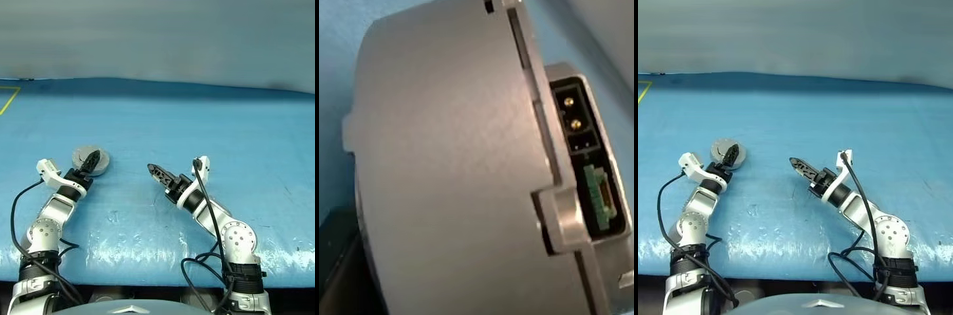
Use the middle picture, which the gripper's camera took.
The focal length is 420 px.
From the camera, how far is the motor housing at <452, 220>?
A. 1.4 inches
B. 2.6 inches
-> B
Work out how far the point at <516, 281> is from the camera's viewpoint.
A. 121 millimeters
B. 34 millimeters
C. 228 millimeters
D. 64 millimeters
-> D
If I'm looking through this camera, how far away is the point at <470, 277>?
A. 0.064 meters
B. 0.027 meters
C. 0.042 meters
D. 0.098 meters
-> A
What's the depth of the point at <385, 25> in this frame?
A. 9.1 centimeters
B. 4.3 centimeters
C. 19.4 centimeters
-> A
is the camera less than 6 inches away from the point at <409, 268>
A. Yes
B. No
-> A
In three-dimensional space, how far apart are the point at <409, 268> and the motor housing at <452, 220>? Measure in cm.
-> 1.0 centimeters
